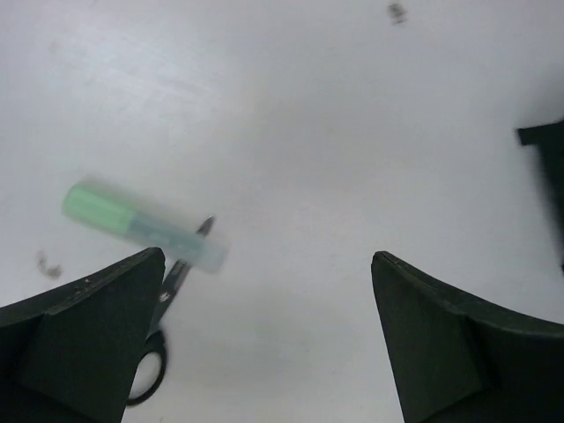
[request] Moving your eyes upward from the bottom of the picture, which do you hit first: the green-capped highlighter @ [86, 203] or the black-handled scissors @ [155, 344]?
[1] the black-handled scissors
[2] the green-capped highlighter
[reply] 1
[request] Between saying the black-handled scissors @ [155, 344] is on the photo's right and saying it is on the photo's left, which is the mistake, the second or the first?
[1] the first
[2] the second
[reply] 1
